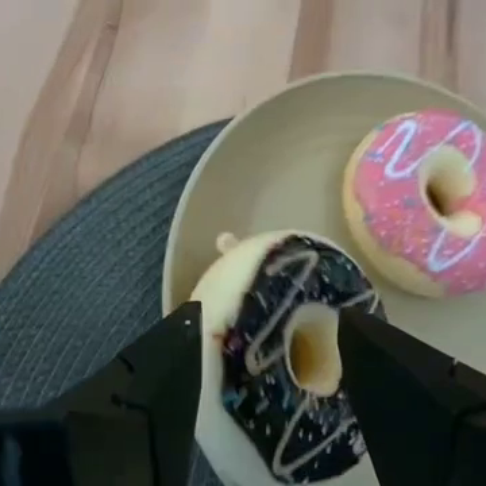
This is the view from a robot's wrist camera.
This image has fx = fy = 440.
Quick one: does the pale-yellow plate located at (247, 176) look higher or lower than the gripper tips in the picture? higher
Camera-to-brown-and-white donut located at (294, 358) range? 136 mm
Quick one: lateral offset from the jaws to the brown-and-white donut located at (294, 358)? right 8 mm
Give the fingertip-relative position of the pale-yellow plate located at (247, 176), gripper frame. left 6 mm, then up 23 mm, then forward 76 mm
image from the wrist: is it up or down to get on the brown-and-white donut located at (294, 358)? down
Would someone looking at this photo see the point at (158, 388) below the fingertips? yes
